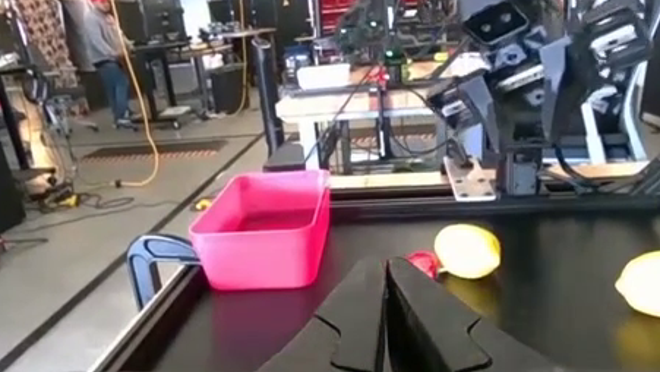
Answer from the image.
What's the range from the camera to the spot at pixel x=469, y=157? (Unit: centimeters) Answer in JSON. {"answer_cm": 74.7}
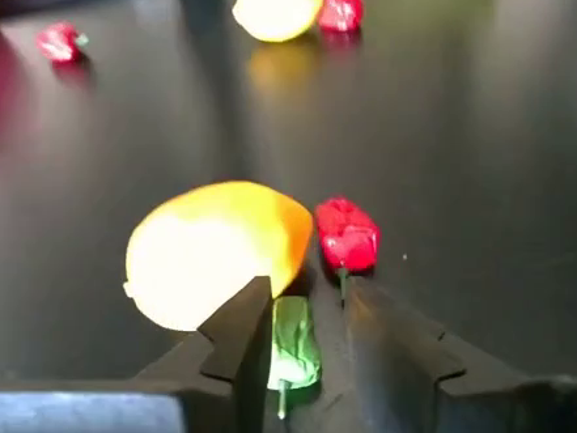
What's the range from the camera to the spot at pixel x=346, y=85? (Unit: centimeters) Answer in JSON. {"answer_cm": 30.4}
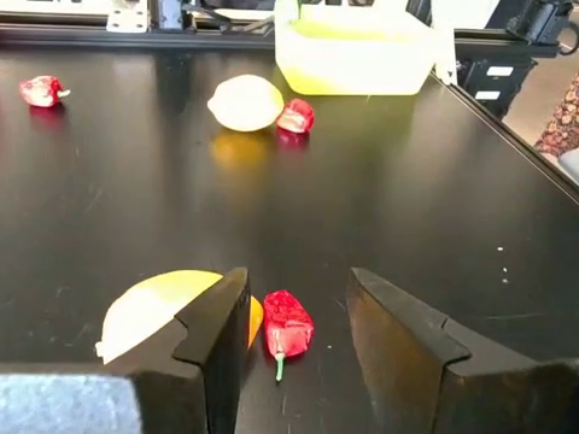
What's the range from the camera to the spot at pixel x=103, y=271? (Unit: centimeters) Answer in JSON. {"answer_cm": 24.6}
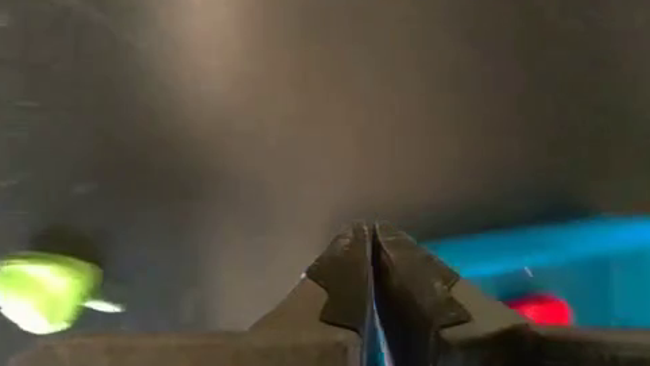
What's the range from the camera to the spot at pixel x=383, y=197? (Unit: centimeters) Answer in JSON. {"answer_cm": 23.7}
